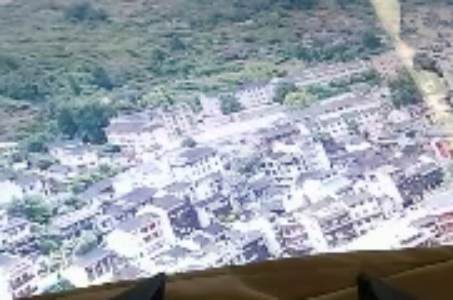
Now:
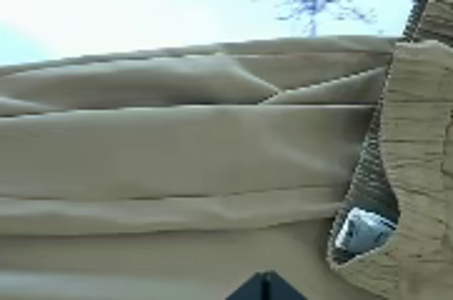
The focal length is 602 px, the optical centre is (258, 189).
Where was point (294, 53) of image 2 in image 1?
[288, 271]
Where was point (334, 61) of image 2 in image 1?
[325, 276]
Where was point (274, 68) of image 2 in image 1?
[270, 285]
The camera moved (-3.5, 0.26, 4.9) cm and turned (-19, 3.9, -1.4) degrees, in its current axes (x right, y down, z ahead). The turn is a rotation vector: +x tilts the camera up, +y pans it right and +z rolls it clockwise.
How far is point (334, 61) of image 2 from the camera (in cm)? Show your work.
In image 1: (325, 276)
Lens distortion: small
Without the rotation = (325, 276) rotated by (19, -3.9, 1.4) degrees = (284, 76)
Parallax in x = 284 - 334 = -50 px
Pixels from centre = 284 - 258 = 26 px
Depth = (focal length * move right - pixels from centre * move ahead) / parallax = (602 * (-3.5) - 26 * 4.9) / (-50) = (-2107 - 127.4) / (-50) = -2234.4 / (-50) = 44.7 cm
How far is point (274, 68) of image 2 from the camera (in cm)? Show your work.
In image 1: (270, 285)
Lens distortion: small
Without the rotation = (270, 285) rotated by (19, -3.9, 1.4) degrees = (229, 83)
Parallax in x = 229 - 274 = -45 px
Pixels from centre = 229 - 258 = -29 px
Depth = (focal length * move right - pixels from centre * move ahead) / parallax = (602 * (-3.5) - (-29) * 4.9) / (-45) = (-2107 - (-142.1)) / (-45) = -1964.9 / (-45) = 43.7 cm
